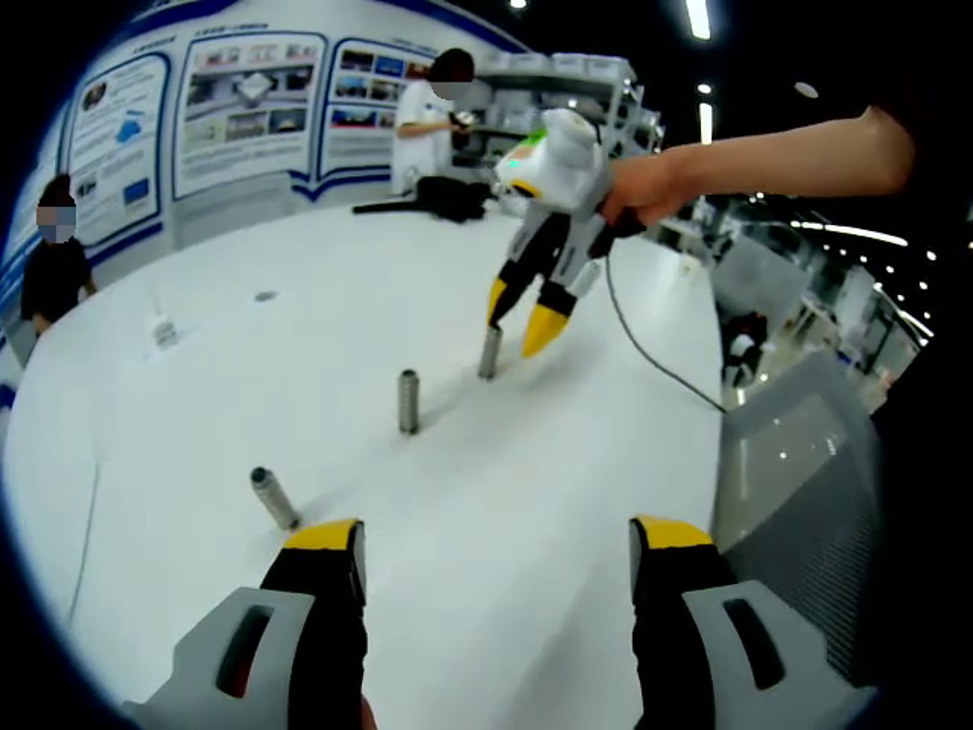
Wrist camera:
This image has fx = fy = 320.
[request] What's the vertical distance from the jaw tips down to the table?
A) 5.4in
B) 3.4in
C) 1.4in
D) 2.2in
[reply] B
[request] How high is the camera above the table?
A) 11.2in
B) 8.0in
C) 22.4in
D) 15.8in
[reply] B
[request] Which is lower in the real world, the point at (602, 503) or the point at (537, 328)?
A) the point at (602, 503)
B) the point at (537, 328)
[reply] A
